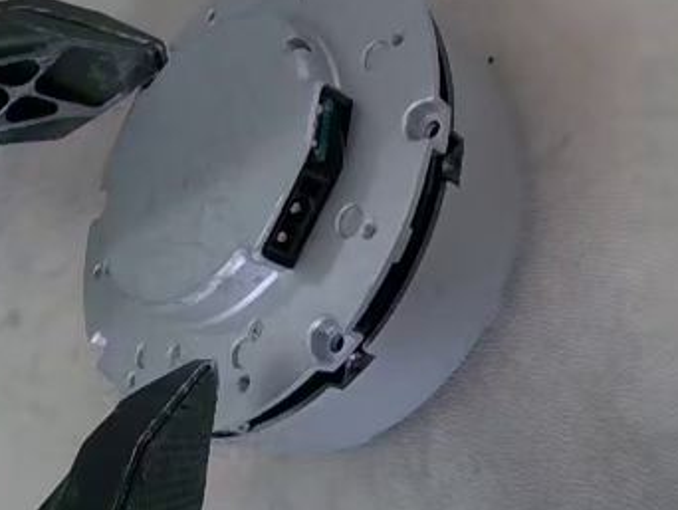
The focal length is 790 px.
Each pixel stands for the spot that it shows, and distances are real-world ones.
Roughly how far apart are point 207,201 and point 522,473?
6.7 cm

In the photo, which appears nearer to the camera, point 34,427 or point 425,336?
point 425,336

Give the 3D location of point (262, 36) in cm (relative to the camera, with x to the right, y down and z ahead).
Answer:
(-1.3, -3.7, 13.3)

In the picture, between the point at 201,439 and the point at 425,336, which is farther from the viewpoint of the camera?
the point at 425,336

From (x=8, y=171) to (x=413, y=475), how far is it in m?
0.200

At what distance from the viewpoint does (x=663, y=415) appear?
0.111 meters

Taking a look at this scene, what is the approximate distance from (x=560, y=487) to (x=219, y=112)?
0.083m

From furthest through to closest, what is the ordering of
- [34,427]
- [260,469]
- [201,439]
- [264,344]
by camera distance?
[34,427]
[260,469]
[264,344]
[201,439]

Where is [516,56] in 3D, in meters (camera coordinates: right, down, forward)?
(0.034, -0.037, 0.147)

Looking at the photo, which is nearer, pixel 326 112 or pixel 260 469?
pixel 326 112

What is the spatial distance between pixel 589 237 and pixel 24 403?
0.172m

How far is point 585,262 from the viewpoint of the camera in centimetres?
12.6

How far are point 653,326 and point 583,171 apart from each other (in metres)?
0.030

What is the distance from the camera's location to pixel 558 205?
13.2cm

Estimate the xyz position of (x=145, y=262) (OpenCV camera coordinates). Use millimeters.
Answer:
(-33, 1, 139)

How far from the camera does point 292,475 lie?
0.505 feet

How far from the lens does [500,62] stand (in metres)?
0.149

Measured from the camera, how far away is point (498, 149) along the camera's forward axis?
127 mm

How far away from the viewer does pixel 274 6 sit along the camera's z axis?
0.143m

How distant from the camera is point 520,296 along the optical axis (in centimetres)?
13.2

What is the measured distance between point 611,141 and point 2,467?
18.8 centimetres

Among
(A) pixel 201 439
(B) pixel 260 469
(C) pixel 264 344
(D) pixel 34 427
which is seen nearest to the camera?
(A) pixel 201 439

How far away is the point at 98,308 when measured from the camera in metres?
0.149
